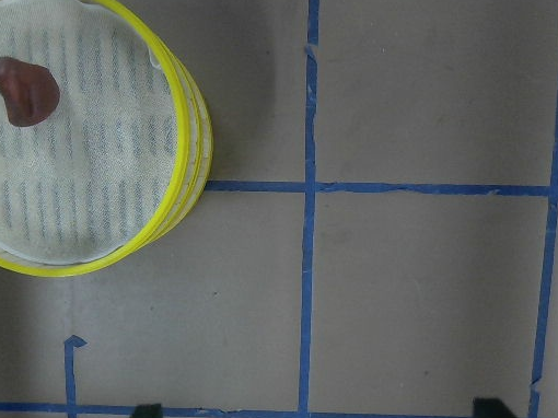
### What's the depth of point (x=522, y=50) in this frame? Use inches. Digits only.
18.9

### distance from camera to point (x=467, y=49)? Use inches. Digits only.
18.9

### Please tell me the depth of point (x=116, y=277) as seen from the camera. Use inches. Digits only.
20.2

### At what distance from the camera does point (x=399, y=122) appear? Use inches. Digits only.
19.3

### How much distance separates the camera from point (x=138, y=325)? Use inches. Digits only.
20.3

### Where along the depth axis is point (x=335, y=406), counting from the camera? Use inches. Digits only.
20.3

